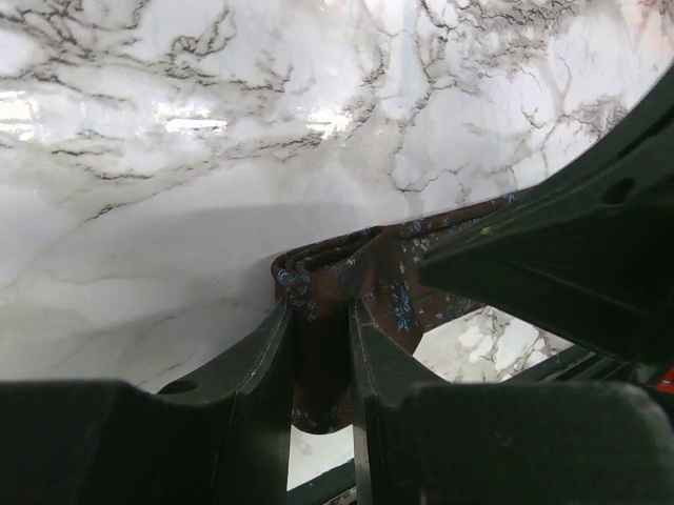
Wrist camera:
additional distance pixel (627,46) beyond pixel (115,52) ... 0.219 m
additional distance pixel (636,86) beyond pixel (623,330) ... 0.235 m
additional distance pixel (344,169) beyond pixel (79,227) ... 0.061 m
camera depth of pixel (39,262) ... 0.131 m
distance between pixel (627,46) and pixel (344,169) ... 0.325 m
